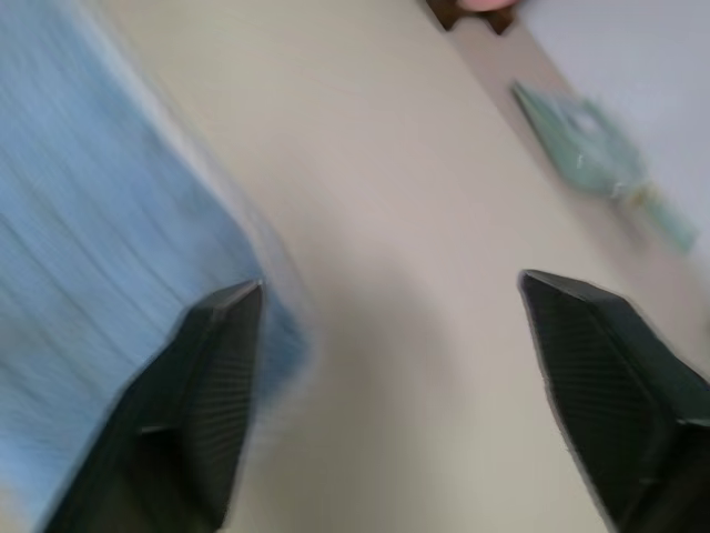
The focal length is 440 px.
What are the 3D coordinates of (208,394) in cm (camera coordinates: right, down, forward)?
(-2.1, 1.9, 6.4)

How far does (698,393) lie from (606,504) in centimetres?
2.5

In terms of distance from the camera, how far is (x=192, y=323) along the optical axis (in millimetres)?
72

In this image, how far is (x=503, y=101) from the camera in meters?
0.421

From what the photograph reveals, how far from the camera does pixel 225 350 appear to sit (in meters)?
0.072

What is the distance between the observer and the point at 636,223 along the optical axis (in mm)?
454

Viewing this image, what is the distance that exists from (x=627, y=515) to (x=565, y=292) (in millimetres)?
36

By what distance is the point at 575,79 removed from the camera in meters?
0.508

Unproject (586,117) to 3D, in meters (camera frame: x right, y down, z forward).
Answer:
(0.251, -0.158, 0.459)

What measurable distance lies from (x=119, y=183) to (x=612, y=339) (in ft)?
0.559

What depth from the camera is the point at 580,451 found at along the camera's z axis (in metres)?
0.076

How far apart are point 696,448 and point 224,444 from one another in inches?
2.62

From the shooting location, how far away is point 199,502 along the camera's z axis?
0.209ft

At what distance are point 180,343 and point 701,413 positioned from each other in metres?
0.073

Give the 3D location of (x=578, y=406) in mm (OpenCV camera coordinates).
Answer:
(40, 25, 76)

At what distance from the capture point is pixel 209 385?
0.212ft

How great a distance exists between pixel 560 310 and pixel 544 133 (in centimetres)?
37.4

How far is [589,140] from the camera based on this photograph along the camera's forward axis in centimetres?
42.1
